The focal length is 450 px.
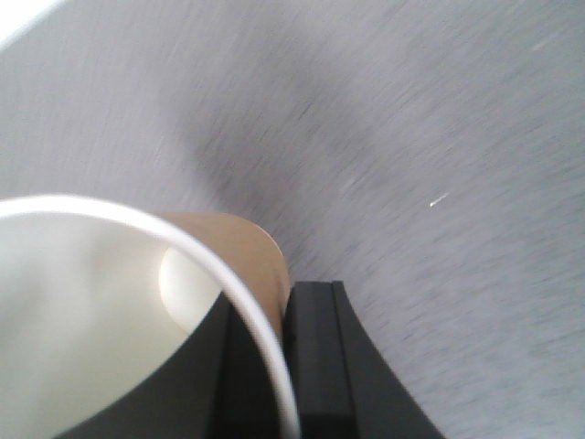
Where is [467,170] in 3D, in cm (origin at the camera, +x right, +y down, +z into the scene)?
(13.3, -2.1, 32.1)

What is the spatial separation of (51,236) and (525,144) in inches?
11.94

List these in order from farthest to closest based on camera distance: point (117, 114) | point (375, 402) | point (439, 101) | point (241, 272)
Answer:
point (117, 114) > point (439, 101) > point (241, 272) > point (375, 402)

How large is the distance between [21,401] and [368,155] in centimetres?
28.1

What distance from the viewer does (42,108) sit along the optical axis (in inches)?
18.47

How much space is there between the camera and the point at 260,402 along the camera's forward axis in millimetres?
73

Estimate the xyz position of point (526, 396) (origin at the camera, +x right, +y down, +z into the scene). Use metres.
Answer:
(0.155, 0.124, 0.285)

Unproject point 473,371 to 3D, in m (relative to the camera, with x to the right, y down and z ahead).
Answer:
(0.126, 0.112, 0.297)

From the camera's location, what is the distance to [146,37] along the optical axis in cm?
44.1

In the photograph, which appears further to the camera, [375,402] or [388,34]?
[388,34]

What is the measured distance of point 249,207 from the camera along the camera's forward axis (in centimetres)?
37.2

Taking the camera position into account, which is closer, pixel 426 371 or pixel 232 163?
pixel 426 371

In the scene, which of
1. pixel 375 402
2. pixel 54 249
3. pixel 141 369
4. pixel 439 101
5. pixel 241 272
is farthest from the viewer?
pixel 439 101

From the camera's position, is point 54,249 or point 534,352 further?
point 534,352

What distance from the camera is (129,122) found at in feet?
1.41

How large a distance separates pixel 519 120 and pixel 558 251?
9.3 centimetres

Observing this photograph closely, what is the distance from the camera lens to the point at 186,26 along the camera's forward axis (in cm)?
42.8

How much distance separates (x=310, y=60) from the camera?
0.38 meters

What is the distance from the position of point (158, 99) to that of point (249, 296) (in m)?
0.38

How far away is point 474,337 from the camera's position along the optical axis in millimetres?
300

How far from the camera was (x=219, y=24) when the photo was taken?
416mm

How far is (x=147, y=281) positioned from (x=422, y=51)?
280 millimetres
